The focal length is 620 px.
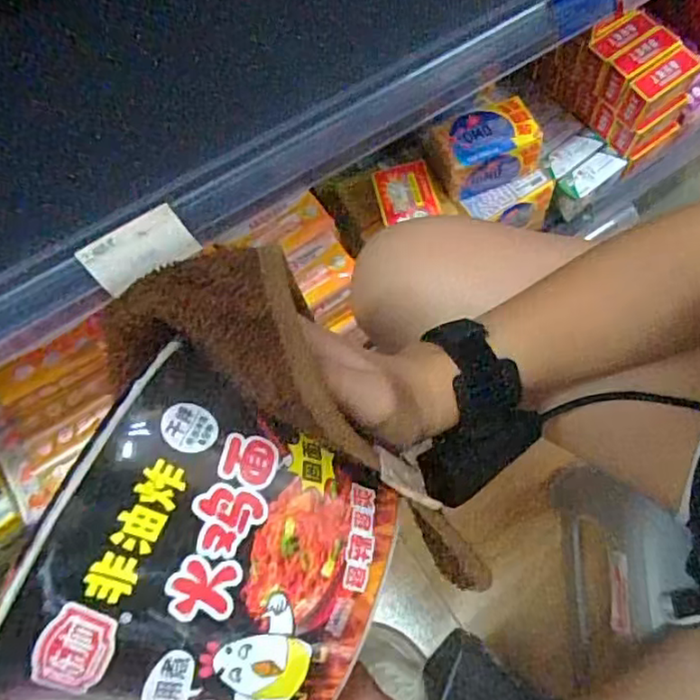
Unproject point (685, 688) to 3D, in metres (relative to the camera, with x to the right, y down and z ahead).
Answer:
(0.196, 0.194, 0.359)

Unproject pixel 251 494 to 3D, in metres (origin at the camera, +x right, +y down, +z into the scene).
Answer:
(-0.030, 0.045, 0.223)

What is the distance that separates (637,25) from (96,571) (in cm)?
75.7

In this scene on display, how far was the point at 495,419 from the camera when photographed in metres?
0.334

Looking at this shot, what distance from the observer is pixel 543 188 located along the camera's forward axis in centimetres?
66.9

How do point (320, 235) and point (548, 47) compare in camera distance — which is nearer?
point (548, 47)

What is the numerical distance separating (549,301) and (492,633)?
0.577 meters

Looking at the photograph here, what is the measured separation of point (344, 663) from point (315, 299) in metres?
0.456

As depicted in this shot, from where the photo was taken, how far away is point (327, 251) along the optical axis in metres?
0.666

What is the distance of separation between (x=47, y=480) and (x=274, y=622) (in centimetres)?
49.6

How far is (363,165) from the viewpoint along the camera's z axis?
0.680 metres

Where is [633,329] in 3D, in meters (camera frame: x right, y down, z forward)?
(0.163, -0.012, 0.335)

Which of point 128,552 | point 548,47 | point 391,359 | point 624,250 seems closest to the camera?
point 128,552

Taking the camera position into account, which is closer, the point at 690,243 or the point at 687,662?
the point at 690,243

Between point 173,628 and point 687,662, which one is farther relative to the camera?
point 687,662

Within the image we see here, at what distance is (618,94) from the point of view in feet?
2.206

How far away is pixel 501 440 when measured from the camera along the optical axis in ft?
1.127

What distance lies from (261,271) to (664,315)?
228 millimetres

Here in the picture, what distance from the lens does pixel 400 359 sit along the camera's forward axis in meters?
0.311

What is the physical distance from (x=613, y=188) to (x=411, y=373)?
2.036ft

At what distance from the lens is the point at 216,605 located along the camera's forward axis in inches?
8.38

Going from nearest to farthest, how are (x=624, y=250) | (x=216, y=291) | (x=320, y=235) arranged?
1. (x=216, y=291)
2. (x=624, y=250)
3. (x=320, y=235)

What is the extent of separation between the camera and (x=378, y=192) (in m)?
0.664
